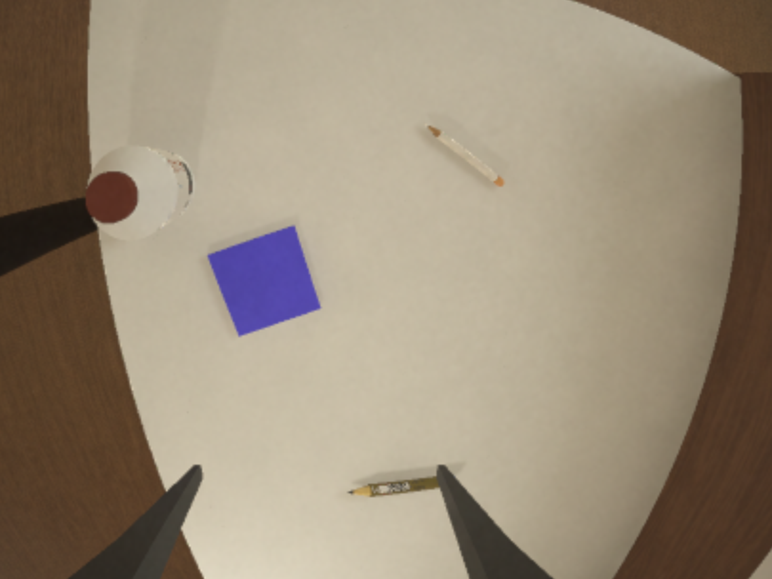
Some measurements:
Say the move that gets the fingers lined up with the pencil seen at (466, 155). Measure in centimeters. Round it. The move is 13 cm right and 16 cm up.
Say the move that gets the fingers lined up with the marker seen at (397, 486). Measure in centimeters. Round it. The move is 8 cm right and 22 cm down.
Say the move that gets the fingers lined up with the bottle seen at (145, 195). Measure in centimeters. Round it. The move is 11 cm left and 11 cm up.
